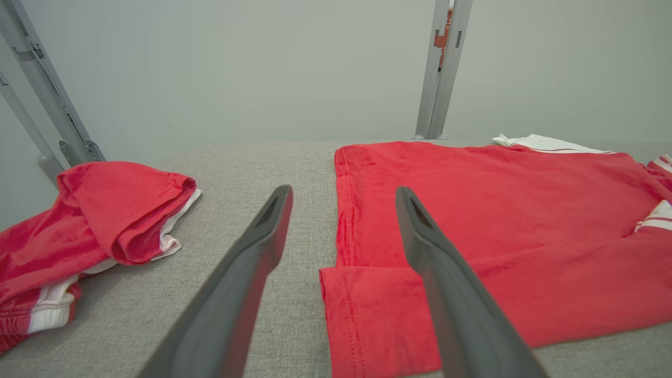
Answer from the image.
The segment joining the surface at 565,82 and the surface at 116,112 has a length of 46.5 in.
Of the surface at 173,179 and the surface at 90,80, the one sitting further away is the surface at 90,80.
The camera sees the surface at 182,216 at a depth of 10.5 in.
